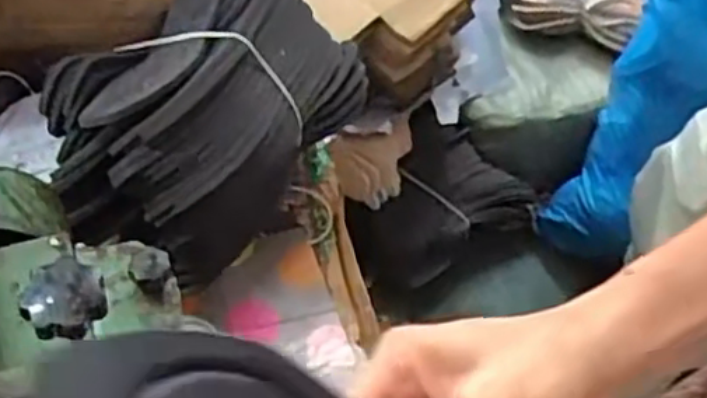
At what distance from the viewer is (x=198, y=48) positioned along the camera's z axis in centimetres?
68.9

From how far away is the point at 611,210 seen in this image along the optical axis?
1456mm

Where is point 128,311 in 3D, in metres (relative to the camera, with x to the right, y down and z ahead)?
(-0.125, 0.063, 0.484)

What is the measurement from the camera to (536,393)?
1.088ft

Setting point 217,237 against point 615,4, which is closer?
point 217,237

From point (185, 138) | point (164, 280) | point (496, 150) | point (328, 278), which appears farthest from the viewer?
point (496, 150)

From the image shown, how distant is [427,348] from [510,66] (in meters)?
1.354

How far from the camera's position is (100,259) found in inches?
19.89

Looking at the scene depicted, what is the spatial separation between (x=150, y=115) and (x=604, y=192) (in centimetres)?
100.7

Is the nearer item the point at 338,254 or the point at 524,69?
the point at 338,254

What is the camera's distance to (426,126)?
1450 mm

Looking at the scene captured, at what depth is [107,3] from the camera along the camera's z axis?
854 millimetres

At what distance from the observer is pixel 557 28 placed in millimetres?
1653

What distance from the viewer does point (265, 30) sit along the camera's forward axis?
27.90 inches

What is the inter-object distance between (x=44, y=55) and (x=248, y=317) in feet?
1.184

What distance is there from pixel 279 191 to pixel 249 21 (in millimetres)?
140

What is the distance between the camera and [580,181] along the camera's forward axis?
157.8 centimetres

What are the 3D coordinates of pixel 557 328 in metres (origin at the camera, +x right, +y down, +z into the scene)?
(0.077, 0.049, 0.346)

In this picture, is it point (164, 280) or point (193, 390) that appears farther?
point (164, 280)

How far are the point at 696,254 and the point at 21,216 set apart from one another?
1.231 feet

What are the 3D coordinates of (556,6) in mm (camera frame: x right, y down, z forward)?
(363, -346, 1640)

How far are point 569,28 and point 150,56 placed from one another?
111.1cm

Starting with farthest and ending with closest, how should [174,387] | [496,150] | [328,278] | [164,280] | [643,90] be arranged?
1. [496,150]
2. [643,90]
3. [328,278]
4. [164,280]
5. [174,387]
